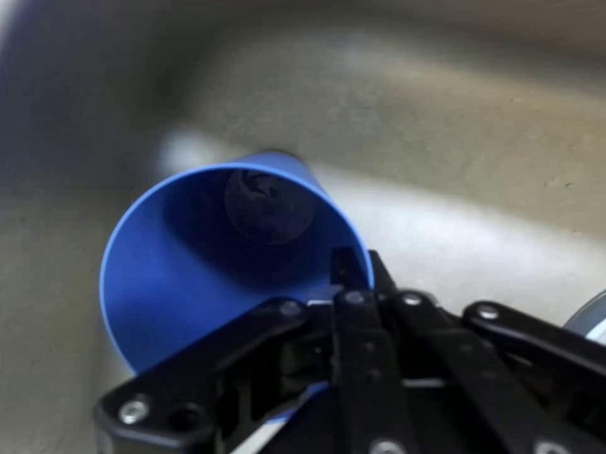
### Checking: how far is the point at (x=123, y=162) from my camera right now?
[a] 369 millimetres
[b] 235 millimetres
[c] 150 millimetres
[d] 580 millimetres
b

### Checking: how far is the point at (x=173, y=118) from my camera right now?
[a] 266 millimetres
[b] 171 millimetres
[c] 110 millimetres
a

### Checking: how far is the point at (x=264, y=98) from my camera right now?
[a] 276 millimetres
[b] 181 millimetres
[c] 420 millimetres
a

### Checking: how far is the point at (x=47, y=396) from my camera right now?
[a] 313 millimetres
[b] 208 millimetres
b

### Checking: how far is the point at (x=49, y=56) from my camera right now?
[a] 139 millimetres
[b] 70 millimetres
a

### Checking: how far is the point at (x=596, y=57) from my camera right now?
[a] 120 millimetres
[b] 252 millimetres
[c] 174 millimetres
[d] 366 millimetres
b

